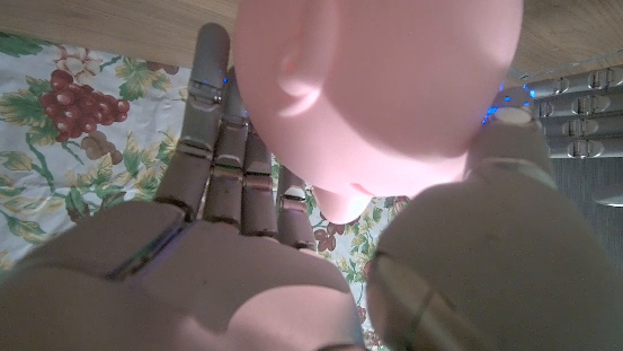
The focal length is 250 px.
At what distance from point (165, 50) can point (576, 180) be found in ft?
6.906

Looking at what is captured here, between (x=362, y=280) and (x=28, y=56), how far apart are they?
650mm

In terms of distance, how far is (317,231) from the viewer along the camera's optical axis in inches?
20.50

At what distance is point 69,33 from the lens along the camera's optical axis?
0.290 m

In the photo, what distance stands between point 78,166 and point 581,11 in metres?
0.627

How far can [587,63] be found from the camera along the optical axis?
1.403 ft

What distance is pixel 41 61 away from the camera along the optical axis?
305mm

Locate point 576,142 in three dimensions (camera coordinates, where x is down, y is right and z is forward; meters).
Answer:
(-0.031, 0.270, 0.267)

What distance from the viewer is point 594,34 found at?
0.339 metres

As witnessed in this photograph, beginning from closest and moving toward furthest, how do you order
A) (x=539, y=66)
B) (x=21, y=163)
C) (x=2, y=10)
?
(x=2, y=10) → (x=21, y=163) → (x=539, y=66)

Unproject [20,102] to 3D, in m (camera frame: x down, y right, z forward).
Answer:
(-0.083, -0.357, 0.297)

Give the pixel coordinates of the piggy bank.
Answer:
(383, 71)

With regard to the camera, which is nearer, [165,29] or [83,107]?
[165,29]

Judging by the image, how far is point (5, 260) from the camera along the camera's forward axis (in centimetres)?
28.9

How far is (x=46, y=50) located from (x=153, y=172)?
0.184m

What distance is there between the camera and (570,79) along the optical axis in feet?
0.866

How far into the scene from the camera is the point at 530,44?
14.04 inches

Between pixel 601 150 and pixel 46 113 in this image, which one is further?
pixel 46 113
